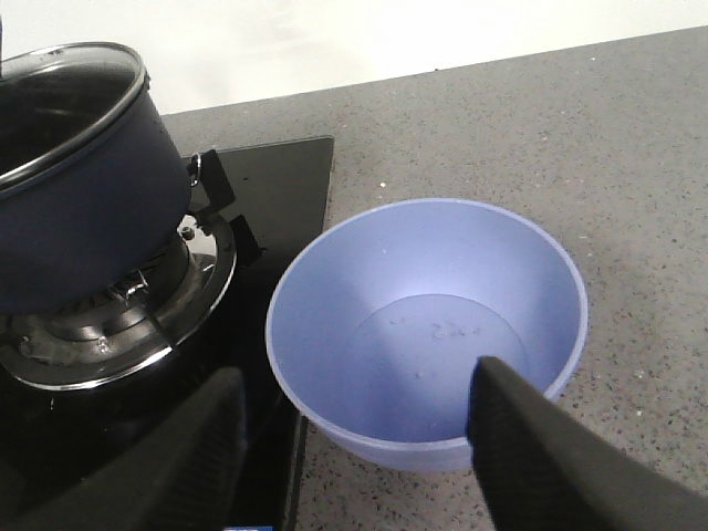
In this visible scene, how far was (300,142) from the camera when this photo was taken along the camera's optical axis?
51.1 centimetres

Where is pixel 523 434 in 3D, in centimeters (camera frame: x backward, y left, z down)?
(-8.6, -2.6, 2.9)

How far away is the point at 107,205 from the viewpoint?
28.9 cm

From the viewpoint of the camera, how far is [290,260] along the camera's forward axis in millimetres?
396

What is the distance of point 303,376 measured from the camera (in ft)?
0.900

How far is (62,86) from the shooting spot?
0.327 m

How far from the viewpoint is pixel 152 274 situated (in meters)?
0.359

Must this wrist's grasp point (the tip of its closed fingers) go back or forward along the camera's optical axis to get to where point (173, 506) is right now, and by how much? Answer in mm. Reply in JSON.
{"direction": "back", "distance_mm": 42}

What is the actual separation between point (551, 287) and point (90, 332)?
286mm

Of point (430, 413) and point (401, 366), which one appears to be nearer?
point (430, 413)

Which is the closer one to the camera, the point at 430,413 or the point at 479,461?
the point at 479,461

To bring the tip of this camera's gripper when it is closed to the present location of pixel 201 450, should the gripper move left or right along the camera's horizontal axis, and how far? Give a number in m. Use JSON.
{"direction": "left", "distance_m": 0.026}

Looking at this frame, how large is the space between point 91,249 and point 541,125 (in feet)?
1.189

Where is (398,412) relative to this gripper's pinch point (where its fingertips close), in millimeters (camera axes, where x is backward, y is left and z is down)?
(-175, -21, 53)

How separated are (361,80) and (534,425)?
1.785 ft

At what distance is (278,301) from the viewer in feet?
0.903

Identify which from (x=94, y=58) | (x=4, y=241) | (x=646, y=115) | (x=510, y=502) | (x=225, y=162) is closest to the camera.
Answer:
(x=510, y=502)

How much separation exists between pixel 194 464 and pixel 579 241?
330 millimetres

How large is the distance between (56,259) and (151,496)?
0.844 feet

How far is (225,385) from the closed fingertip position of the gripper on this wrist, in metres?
0.031

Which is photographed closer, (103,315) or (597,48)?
(103,315)

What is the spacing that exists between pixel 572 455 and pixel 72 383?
0.340 m

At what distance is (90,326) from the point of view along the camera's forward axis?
35.3cm

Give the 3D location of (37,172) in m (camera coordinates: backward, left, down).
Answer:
(-0.257, 0.151, -0.039)

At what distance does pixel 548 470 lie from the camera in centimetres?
7.7

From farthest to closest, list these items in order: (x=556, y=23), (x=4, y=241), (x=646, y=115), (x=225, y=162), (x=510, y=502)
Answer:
(x=556, y=23), (x=225, y=162), (x=646, y=115), (x=4, y=241), (x=510, y=502)

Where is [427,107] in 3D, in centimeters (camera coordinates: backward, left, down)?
(-52.1, -6.6, -14.0)
